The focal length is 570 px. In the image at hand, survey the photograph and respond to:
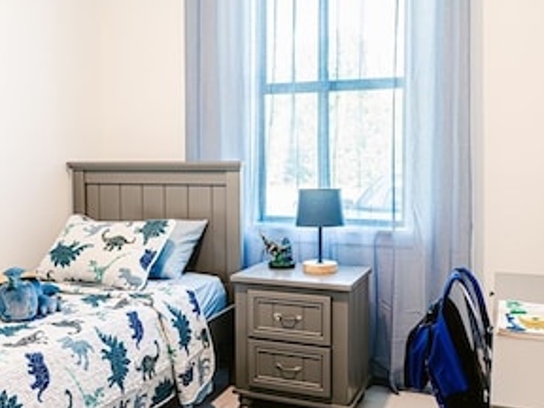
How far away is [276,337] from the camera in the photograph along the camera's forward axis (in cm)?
260

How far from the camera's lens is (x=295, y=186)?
3062 mm

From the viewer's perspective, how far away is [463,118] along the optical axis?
8.97 ft

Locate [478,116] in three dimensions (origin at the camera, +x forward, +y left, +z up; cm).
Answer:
(279, -102, 44)

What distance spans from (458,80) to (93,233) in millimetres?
1976

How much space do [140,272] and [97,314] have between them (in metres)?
0.48

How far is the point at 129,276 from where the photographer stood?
2668 millimetres

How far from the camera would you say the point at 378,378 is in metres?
2.99

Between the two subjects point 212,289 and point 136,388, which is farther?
point 212,289

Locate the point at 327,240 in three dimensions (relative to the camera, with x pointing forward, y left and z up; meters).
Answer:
(3.00, -0.30, -0.19)

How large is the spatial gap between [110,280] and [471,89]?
6.46 ft

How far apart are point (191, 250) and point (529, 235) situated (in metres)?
1.72

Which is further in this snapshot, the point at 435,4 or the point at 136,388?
the point at 435,4

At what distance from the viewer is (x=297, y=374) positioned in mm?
2568

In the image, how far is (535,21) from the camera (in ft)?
8.78

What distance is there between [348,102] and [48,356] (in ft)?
6.13

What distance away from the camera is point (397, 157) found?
285cm

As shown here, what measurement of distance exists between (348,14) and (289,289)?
145cm

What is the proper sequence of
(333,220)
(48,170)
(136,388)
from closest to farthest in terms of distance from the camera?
(136,388)
(333,220)
(48,170)

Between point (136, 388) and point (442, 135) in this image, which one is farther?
point (442, 135)

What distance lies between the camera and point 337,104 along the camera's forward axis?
2.95 metres

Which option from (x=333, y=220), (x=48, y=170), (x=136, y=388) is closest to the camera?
(x=136, y=388)

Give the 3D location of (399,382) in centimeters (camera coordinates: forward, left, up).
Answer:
(290, -65, -91)
